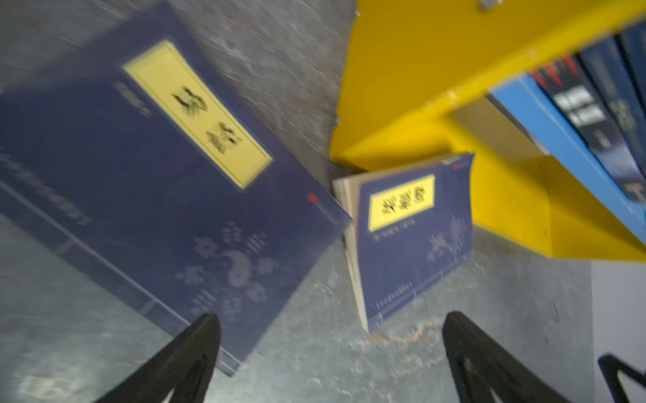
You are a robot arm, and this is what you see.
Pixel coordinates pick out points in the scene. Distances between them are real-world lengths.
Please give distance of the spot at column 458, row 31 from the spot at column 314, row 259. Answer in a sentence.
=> The 3D distance between the spot at column 458, row 31 and the spot at column 314, row 259 comes to 0.158 metres.
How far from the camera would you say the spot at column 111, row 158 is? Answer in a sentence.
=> The scene depth at the spot at column 111, row 158 is 0.129 metres.
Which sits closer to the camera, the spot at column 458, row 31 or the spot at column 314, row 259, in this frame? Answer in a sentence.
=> Of the spot at column 458, row 31 and the spot at column 314, row 259, nearest the camera position is the spot at column 458, row 31.
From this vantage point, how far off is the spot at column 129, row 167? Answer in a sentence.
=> From where the picture was taken, the spot at column 129, row 167 is about 0.133 metres away.
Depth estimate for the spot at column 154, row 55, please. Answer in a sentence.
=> Judging by eye, the spot at column 154, row 55 is 0.143 metres from the camera.
